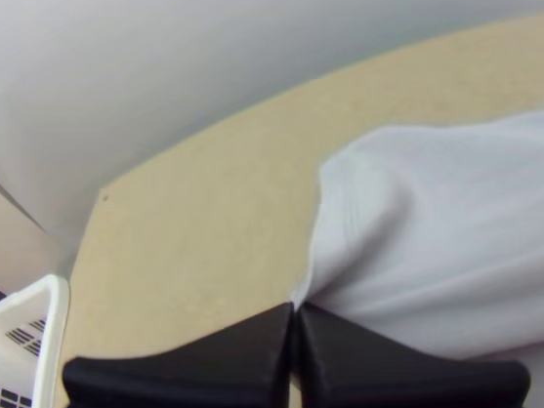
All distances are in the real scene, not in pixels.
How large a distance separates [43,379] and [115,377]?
273mm

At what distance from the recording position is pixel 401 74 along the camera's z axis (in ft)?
0.803

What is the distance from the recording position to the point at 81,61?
384mm

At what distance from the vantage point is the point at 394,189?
0.156 m

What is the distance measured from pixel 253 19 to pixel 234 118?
0.150 metres

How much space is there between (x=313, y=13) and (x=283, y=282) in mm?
333

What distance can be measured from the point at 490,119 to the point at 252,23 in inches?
11.91

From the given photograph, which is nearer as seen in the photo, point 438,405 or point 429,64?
point 438,405

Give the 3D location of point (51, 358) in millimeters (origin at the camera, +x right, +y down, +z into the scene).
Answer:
(-195, 130, 224)

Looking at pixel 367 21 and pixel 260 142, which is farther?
pixel 367 21

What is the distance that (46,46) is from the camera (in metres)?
0.357

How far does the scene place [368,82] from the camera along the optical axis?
0.258 metres

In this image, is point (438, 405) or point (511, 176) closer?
point (438, 405)

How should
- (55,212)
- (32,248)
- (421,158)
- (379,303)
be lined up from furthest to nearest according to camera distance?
(32,248) > (55,212) > (421,158) > (379,303)

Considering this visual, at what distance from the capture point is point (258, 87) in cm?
43.3

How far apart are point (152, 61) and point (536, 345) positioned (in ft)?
1.541

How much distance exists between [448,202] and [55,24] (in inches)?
19.28

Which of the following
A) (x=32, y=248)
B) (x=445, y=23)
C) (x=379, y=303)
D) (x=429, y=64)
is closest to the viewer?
(x=379, y=303)

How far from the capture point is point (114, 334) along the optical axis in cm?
21.3

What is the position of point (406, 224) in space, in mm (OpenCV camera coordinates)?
(62, 9, 147)

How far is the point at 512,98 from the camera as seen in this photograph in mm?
178

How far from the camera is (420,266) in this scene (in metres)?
0.134

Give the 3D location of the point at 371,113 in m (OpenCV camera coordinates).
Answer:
(0.071, -0.066, 0.230)
